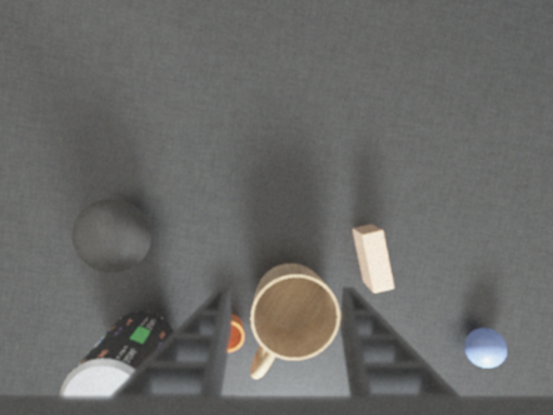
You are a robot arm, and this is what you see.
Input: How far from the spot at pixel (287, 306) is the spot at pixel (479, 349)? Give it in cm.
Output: 20
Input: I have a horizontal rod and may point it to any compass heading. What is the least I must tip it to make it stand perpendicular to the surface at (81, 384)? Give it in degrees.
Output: 90
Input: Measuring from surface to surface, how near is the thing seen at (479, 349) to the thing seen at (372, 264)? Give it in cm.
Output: 11
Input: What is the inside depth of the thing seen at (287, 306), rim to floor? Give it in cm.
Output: 6
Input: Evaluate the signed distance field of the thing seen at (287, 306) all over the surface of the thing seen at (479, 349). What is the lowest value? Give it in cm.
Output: 15
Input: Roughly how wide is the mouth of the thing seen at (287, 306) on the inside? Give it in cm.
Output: 7
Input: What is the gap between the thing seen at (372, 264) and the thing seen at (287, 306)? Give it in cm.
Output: 4
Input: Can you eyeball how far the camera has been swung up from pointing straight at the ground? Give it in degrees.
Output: 6
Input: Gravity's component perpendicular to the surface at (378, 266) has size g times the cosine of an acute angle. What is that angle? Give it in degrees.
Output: 0
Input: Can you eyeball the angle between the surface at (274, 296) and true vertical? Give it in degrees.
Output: 90
